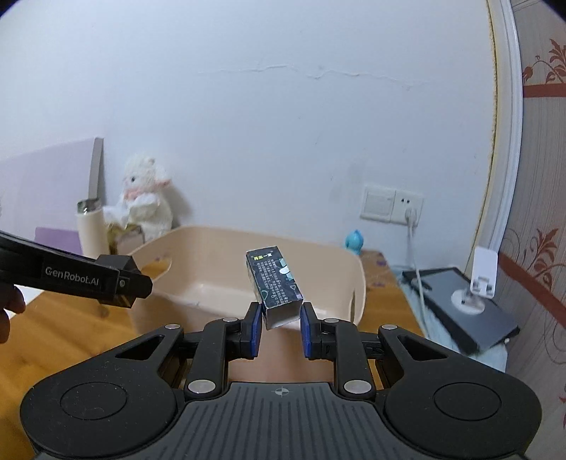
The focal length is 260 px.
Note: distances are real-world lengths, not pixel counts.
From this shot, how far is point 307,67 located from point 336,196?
0.350 meters

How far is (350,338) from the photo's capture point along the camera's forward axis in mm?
84

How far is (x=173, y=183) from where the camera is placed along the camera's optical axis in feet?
2.260

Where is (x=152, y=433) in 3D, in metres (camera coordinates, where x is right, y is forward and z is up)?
(-0.026, 0.038, -0.037)

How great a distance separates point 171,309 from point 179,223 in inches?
21.44

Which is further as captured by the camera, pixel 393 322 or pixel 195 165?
pixel 195 165

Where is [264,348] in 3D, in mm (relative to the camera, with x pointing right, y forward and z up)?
(-17, 238, -94)

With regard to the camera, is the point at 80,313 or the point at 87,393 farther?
the point at 80,313

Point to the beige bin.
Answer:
[357,283]

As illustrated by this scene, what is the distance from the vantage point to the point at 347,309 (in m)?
0.364

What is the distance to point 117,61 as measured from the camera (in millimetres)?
532

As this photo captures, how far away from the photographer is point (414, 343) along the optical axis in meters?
0.079

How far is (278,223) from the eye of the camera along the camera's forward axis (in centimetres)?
71.4

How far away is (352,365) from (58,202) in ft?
3.252

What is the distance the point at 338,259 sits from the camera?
0.394m

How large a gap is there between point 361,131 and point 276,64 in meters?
0.275

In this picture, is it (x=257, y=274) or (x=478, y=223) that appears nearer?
(x=257, y=274)

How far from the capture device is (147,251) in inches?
13.87
